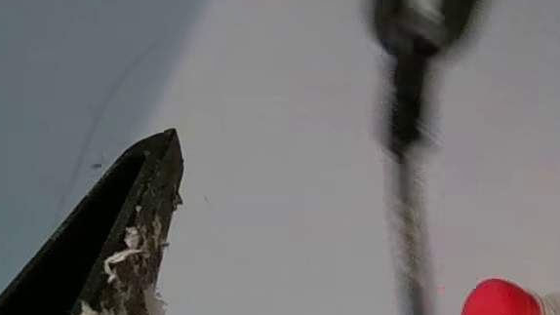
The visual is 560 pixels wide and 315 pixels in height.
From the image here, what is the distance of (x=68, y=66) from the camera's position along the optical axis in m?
0.393

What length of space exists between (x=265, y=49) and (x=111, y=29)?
97mm

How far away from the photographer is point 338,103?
43.5 centimetres

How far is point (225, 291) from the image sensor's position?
388 mm

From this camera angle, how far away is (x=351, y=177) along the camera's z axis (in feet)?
1.399

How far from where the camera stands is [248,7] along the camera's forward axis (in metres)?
0.433

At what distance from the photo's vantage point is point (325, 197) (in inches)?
16.46

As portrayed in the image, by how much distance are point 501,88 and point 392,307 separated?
0.635ft

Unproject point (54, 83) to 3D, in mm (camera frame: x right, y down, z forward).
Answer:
(-130, -43, 388)

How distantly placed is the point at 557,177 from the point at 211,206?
0.895ft

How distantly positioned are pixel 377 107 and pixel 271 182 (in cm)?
9.6

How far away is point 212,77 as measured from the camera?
1.362 feet

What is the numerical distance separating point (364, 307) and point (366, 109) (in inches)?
5.36

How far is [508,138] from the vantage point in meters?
0.470

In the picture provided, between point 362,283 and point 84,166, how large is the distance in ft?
0.615

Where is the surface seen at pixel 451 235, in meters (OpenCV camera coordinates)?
(0.123, 0.056, 0.438)

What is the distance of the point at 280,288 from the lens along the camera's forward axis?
1.302 ft

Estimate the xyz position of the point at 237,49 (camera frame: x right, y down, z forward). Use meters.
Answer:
(-0.026, -0.071, 0.424)
